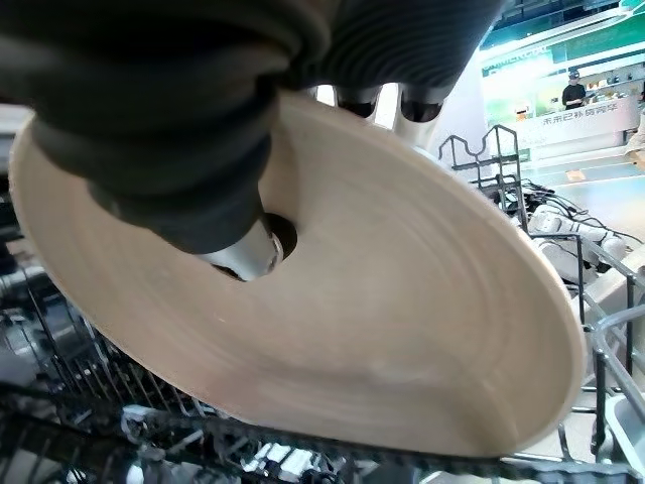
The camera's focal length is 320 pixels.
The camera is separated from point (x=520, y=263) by 8cm.
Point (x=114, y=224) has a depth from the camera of 12cm.
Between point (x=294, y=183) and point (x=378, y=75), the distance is 4cm.
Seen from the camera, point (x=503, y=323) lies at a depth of 10cm.
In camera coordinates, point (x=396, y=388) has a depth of 15cm.
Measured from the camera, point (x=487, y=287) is 10cm away.
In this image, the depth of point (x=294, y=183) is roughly 9cm.
